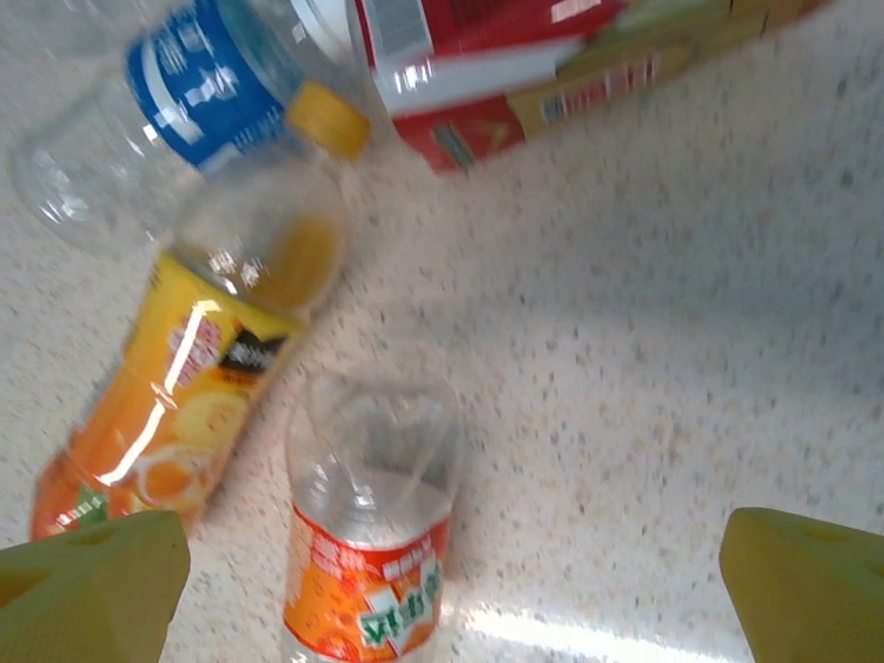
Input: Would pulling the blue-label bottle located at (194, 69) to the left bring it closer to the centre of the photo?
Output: no
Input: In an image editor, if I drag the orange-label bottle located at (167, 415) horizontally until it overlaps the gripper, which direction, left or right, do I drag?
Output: right
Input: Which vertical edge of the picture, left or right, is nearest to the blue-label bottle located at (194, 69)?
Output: left
